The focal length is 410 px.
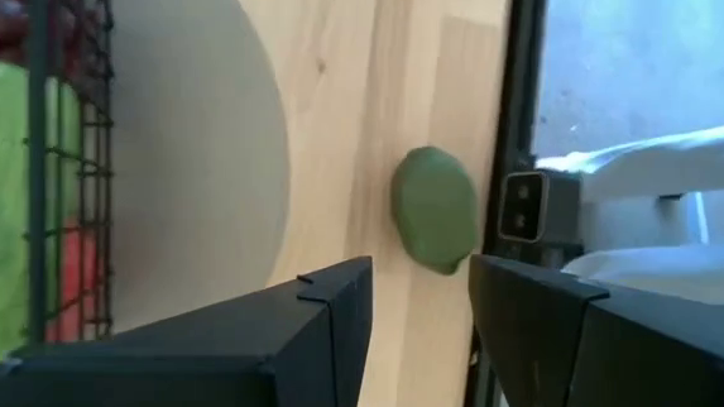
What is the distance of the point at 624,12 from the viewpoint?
125.4cm

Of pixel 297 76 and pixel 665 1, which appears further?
pixel 665 1

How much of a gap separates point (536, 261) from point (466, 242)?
0.05 meters

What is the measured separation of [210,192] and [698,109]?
5.392 ft

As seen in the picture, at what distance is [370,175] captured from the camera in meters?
0.28

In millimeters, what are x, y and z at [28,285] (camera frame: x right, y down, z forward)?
(-111, 27, 139)

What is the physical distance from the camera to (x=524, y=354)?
3.05 inches

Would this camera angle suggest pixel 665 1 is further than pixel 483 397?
Yes

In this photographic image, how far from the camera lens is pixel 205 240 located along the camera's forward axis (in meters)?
0.25

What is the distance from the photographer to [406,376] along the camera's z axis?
0.28 meters

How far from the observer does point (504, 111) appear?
0.30 m

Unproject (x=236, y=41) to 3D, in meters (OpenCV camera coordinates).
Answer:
(-0.078, -0.101, 0.259)

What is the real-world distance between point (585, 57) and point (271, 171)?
127.9 cm

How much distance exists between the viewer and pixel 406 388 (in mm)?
277

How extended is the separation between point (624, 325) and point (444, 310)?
24.3 centimetres

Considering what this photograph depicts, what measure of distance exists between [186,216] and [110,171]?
48 millimetres

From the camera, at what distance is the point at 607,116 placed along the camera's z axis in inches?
48.32

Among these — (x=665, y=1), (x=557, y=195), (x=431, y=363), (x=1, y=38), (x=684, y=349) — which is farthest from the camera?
(x=665, y=1)

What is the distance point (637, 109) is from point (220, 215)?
1420 millimetres

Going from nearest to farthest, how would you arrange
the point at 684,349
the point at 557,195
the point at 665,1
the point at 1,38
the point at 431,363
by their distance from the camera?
the point at 684,349 < the point at 1,38 < the point at 557,195 < the point at 431,363 < the point at 665,1

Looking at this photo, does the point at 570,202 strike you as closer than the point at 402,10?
Yes

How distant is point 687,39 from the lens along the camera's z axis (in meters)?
1.31

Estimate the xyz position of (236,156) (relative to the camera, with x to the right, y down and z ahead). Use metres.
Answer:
(-0.077, -0.029, 0.256)
